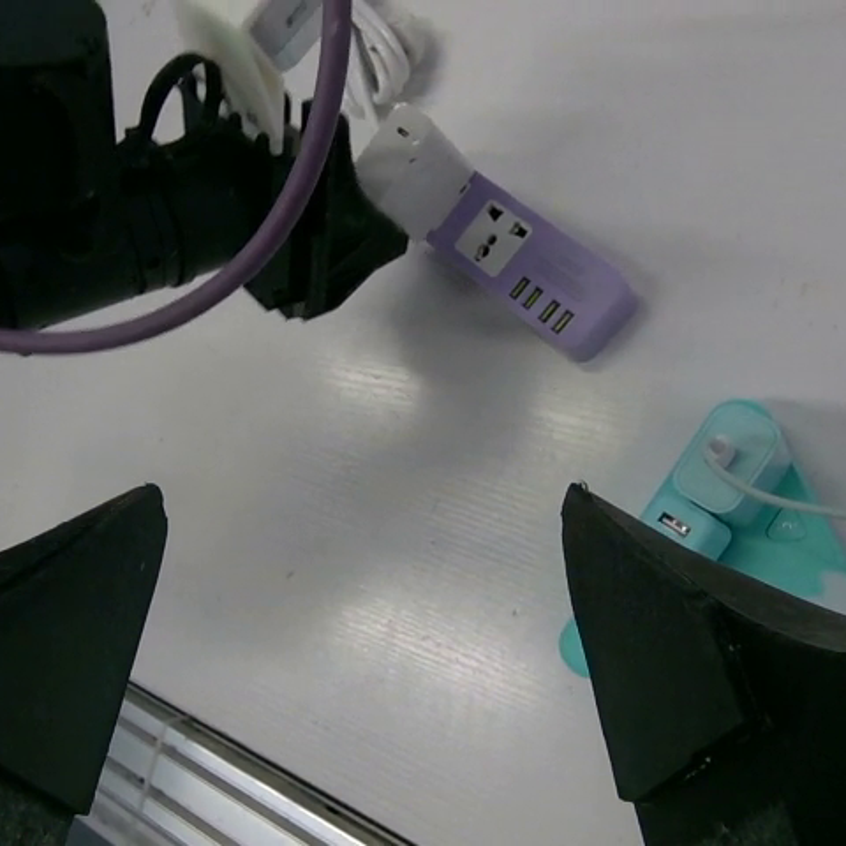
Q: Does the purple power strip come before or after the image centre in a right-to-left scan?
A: Before
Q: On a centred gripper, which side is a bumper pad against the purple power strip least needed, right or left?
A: Left
